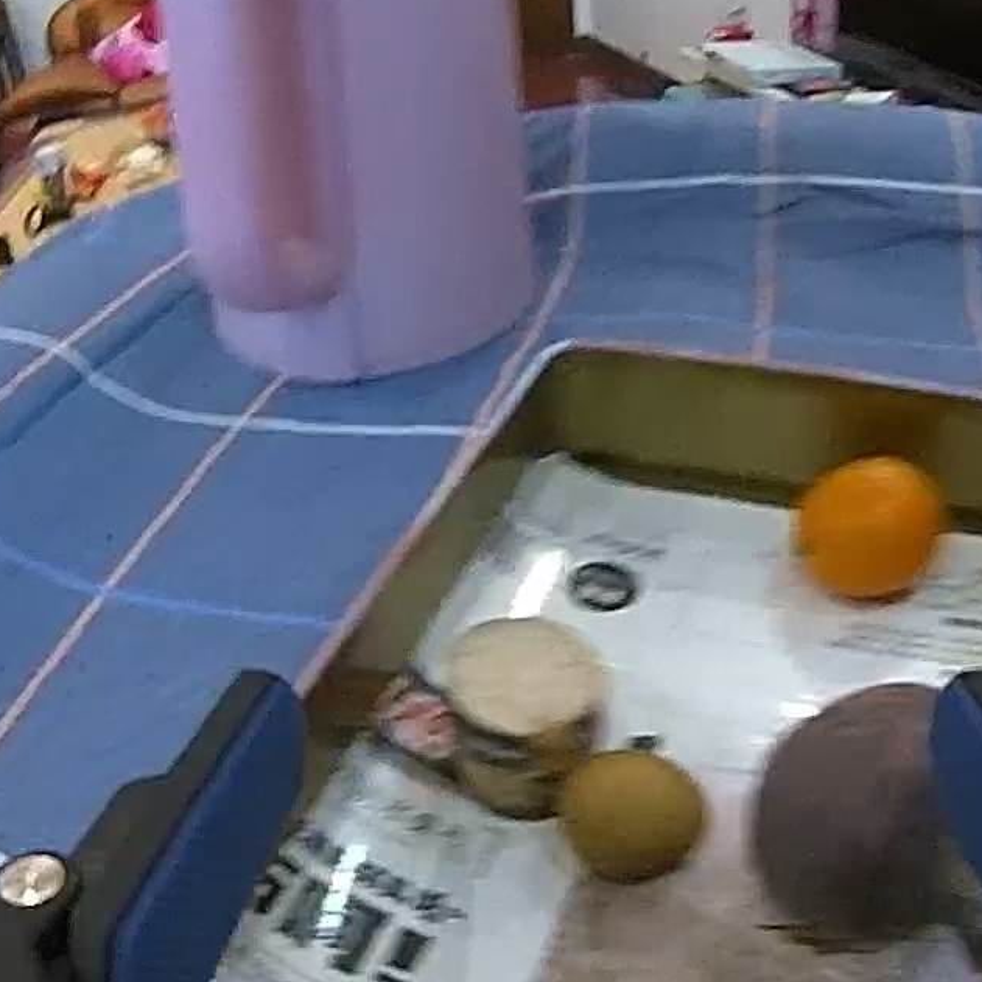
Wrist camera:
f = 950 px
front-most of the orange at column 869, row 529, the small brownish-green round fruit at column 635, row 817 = small brownish-green round fruit
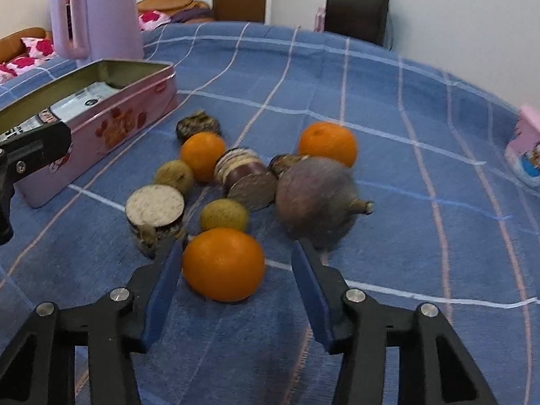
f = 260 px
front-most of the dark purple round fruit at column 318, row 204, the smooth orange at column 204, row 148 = dark purple round fruit
